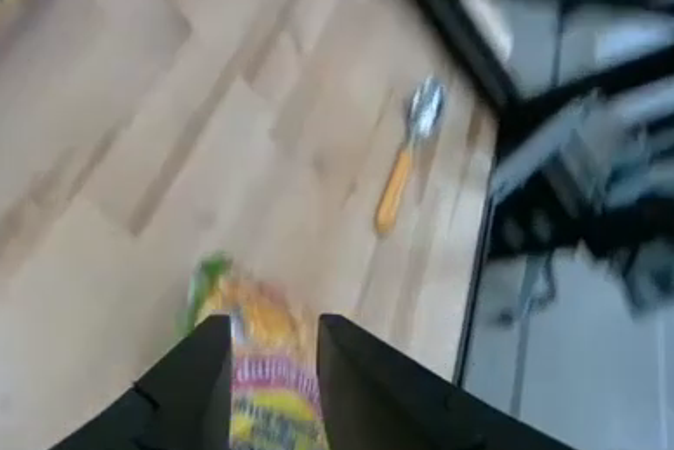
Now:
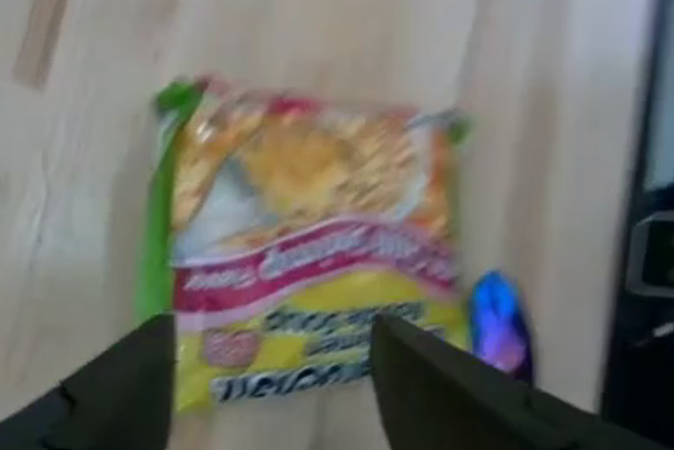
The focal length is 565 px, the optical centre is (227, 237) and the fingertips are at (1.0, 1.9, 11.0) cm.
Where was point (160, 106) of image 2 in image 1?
[202, 268]
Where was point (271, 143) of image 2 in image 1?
[258, 307]
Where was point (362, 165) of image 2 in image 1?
[299, 335]
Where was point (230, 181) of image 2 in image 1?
[233, 318]
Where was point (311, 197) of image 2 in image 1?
[272, 341]
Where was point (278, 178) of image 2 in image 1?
[258, 324]
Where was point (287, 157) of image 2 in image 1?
[264, 316]
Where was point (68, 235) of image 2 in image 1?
[130, 328]
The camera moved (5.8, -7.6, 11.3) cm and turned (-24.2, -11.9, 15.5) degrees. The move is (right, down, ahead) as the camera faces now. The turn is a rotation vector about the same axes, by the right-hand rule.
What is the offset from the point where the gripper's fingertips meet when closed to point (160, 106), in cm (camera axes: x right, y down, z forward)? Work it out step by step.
Same point in image 1: (202, 268)
Lens distortion: small
Without the rotation = (202, 268) rotated by (24.2, 11.9, -15.5) degrees = (298, 10)
Disparity in x = 298 - 160 = 138 px
Pixels from centre = 298 - 227 = 71 px
Depth = (focal length · move right - pixels from centre · move ahead) / disparity = (565 · 5.8 - 71 · 11.3) / 138 = (3277 - 802.3) / 138 = 2474.7 / 138 = 17.9 cm
Right of the camera = (x - centre x) · depth / focal length = (160 - 227) · 17.9 / 565 = -2.1 cm
Down from the camera = (y - centre y) · depth / focal length = (106 - 237) · 17.9 / 565 = -4.2 cm
Offset = (right, down, depth) - fingertips = (-2.1, -4.2, 17.9) - (1.0, 1.9, 11.0) = (-3.1, -6.1, 6.9) cm
Between the fingers? no
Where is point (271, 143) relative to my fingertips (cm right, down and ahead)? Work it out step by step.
Same point in image 1: (258, 307)
Lens distortion: small
Without the rotation = (258, 307) rotated by (24.2, 11.9, -15.5) degrees = (368, 34)
Disparity in y = 34 - 143 = -109 px
Pixels from centre = 34 - 237 = -203 px
Depth = (focal length · move down - pixels from centre · move ahead) / disparity = (565 · (-7.6) - (-203) · 11.3) / (-109) = (-4294 - (-2293.9)) / (-109) = -2000.1 / (-109) = 18.3 cm
Right of the camera = (x - centre x) · depth / focal length = (271 - 227) · 18.3 / 565 = 1.4 cm
Down from the camera = (y - centre y) · depth / focal length = (143 - 237) · 18.3 / 565 = -3.0 cm
Offset = (right, down, depth) - fingertips = (1.4, -3.0, 18.3) - (1.0, 1.9, 11.0) = (0.4, -4.9, 7.3) cm
Between the fingers? no
